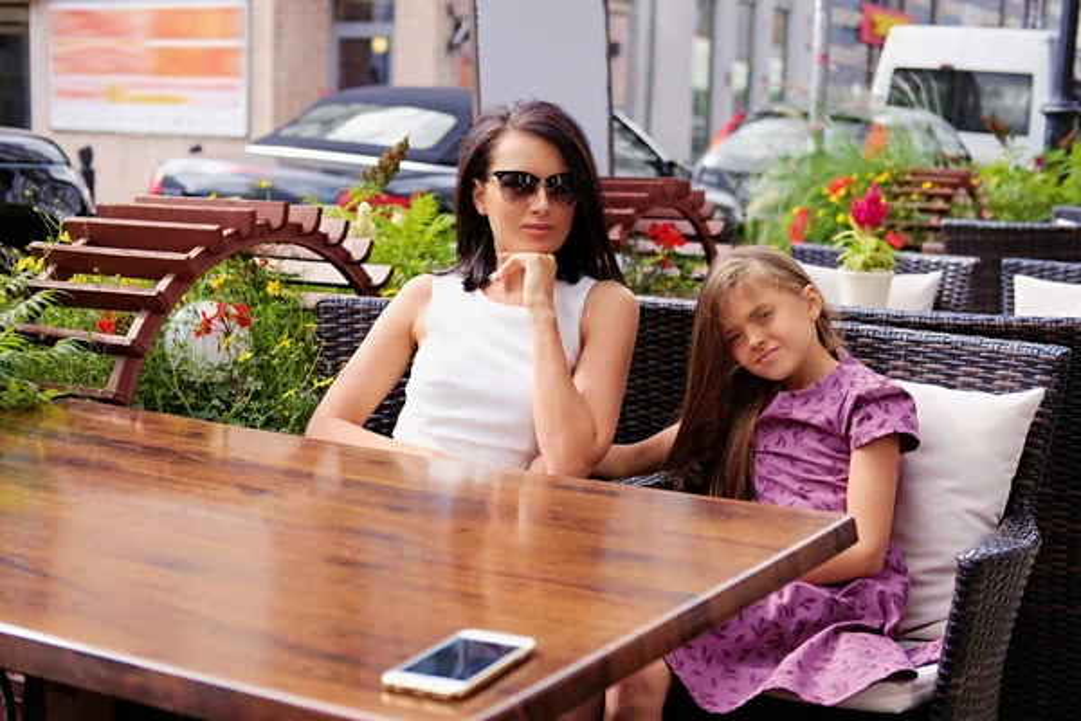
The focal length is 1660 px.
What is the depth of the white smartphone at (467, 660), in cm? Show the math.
Opposite edges: (382, 685), (535, 642)
Real span parallel to the image plane ≈ 14.4 cm
Span in the image = sqrt((535 - 382)^2 + (685 - 642)^2) = 159 px
Depth = focal length * real span / span in the image = 1660 * 14.4 / 159 = 150.3 cm
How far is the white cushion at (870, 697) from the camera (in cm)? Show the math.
Opposite edges: (768, 695), (939, 665)
Real span parallel to the image plane ≈ 25.4 cm
Span in the image = sqrt((939 - 768)^2 + (695 - 665)^2) = 174 px
Depth = focal length * real span / span in the image = 1660 * 25.4 / 174 = 242.3 cm
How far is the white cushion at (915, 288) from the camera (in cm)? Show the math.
Opposite edges: (889, 289), (939, 289)
Real span parallel to the image plane ≈ 13.7 cm
Span in the image = 939 - 889 = 50 px
Depth = focal length * real span / span in the image = 1660 * 13.7 / 50 = 454.8 cm
